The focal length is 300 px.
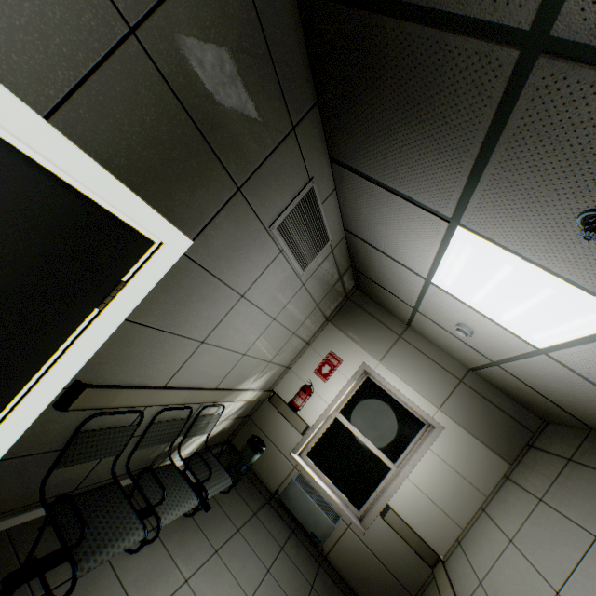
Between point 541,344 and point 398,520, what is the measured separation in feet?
9.93

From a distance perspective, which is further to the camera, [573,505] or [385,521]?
[385,521]

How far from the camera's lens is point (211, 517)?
129 inches

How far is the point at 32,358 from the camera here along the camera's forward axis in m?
1.37

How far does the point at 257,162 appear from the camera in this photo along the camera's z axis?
1.71m

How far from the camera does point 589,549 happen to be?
2.13 m

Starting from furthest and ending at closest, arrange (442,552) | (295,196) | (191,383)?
(442,552) > (191,383) > (295,196)

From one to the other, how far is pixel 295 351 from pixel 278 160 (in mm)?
3132

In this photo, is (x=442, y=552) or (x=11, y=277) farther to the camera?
(x=442, y=552)

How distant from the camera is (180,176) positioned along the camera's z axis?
1.40 metres

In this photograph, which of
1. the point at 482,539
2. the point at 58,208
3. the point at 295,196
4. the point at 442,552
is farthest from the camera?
the point at 442,552

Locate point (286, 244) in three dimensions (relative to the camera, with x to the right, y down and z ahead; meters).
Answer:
(-0.09, -0.44, 2.43)

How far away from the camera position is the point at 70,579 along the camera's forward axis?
1941 millimetres

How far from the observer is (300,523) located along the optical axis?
402cm

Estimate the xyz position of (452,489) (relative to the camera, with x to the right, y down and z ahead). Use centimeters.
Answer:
(198, 246, 384)

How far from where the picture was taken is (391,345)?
4543 millimetres

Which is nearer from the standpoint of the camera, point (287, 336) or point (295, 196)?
point (295, 196)

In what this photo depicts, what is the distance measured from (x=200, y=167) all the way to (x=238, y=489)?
418cm

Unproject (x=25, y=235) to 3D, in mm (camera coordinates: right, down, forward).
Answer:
(-978, -226, 1070)

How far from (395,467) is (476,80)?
4470 mm

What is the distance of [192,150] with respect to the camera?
4.49 feet

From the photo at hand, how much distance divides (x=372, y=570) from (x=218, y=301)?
4.08 meters

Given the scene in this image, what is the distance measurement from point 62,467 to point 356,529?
3.62 m
